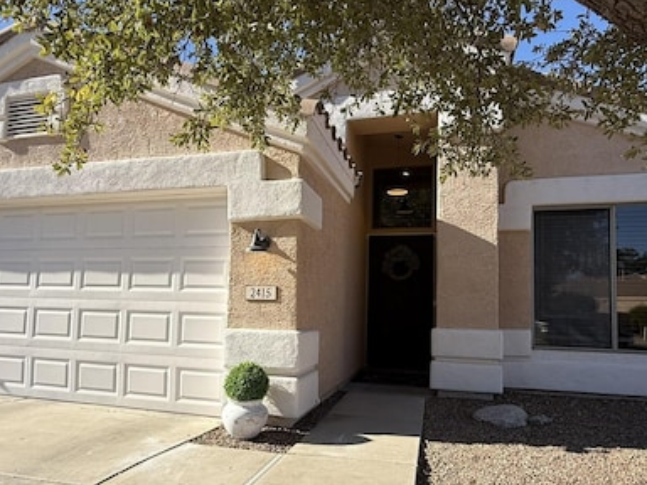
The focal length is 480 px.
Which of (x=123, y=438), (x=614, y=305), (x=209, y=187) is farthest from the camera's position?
(x=614, y=305)

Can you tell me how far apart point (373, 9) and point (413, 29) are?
39cm

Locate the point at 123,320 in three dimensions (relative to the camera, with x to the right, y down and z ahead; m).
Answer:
(-2.62, 1.04, 6.16)

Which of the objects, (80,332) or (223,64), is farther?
(80,332)

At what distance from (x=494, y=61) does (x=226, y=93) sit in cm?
244

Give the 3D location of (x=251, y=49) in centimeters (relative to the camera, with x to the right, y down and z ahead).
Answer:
(-63, -165, 432)

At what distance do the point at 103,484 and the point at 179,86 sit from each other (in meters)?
4.57

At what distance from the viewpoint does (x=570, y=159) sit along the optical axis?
7893 mm

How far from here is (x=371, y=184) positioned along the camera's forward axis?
1046 cm

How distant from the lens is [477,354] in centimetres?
725

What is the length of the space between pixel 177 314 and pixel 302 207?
2.11 metres

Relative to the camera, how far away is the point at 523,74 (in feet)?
14.9

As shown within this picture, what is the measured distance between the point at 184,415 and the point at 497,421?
3.90m

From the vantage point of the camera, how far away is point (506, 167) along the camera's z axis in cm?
794

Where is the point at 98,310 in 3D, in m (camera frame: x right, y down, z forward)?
(-3.00, 0.93, 6.28)

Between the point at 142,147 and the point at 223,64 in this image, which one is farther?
the point at 142,147

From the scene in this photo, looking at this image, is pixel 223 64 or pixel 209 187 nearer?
pixel 223 64

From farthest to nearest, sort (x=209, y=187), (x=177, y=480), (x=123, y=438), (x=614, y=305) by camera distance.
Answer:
(x=614, y=305)
(x=209, y=187)
(x=123, y=438)
(x=177, y=480)

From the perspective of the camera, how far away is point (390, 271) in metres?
10.1

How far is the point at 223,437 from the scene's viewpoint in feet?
16.6

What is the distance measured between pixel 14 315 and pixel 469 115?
6.51m

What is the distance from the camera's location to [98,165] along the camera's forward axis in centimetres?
633

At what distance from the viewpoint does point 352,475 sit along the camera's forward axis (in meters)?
4.02
